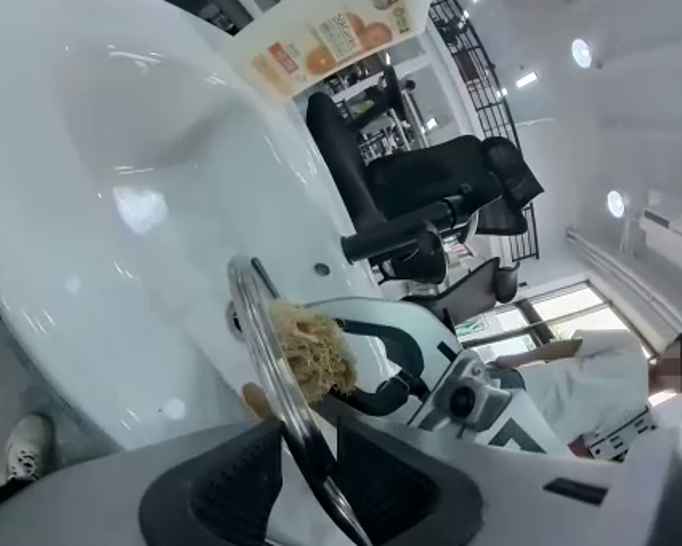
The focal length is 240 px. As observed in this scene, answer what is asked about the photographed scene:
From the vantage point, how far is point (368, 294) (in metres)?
0.398

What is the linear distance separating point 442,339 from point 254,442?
128 mm

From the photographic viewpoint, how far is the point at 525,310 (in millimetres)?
4551

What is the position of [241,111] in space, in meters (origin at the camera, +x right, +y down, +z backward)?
(-0.111, -0.194, -0.248)

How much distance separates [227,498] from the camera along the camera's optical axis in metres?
0.057

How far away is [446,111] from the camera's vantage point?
14.635ft

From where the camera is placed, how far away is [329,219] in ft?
1.120

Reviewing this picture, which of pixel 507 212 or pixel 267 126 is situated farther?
pixel 507 212

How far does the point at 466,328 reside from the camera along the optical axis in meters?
4.786

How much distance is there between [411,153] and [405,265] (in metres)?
0.510

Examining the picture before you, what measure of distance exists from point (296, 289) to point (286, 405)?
9.37 inches

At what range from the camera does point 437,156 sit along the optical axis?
38.82 inches

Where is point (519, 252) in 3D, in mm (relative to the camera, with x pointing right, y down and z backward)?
(4228, -543, -5249)

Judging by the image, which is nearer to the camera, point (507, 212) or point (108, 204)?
point (108, 204)

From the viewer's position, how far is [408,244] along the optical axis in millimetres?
337

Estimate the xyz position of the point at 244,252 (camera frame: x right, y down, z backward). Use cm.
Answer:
(-12.5, -2.8, -30.2)

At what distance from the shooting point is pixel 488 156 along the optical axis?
952 millimetres

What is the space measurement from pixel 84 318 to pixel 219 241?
6.75 inches

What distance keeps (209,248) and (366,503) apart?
0.273m

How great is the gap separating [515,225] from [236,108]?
101.7cm

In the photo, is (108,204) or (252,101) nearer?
(108,204)

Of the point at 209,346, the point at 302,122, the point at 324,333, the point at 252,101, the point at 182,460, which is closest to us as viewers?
the point at 182,460

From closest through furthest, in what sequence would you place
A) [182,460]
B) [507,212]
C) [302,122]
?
[182,460], [302,122], [507,212]
